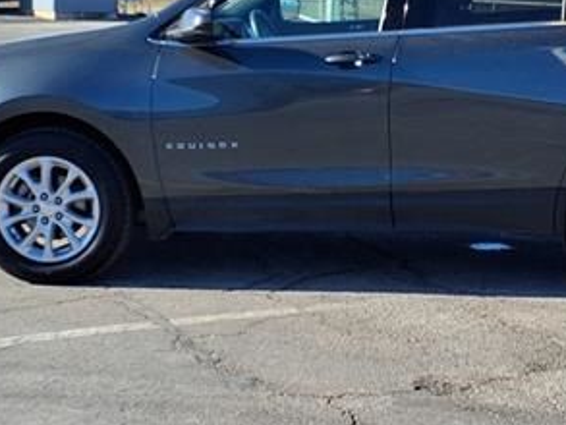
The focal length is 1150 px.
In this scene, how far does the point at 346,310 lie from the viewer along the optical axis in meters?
5.53

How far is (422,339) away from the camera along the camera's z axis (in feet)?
16.6

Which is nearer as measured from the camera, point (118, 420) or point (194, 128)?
point (118, 420)

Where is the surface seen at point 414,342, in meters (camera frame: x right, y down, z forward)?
(0.57, 0.56, 5.03)

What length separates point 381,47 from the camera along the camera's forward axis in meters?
5.56

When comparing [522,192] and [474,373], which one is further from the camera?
[522,192]

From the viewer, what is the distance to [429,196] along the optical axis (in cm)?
561

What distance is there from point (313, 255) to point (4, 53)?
1.99m

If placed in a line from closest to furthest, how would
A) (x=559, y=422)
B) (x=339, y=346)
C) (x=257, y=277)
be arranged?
(x=559, y=422), (x=339, y=346), (x=257, y=277)

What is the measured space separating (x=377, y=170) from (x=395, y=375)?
1.30 metres

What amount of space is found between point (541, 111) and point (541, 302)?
0.93 meters

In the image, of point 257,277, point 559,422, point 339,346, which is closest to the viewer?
point 559,422

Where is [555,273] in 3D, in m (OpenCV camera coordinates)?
(1.44, 0.33, 6.07)

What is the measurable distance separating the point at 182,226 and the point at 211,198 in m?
0.24

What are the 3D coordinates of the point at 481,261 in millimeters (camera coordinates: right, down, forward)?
(1100, 274, 6358)

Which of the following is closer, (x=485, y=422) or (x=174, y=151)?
(x=485, y=422)

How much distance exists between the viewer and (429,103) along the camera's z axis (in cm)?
552

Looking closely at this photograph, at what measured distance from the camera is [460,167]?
18.3 ft

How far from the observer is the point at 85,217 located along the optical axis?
5.92 meters

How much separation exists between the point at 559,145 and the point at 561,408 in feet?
5.38

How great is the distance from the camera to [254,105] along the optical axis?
18.5 feet

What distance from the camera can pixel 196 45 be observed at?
5.70m

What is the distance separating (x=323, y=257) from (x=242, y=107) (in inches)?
47.7
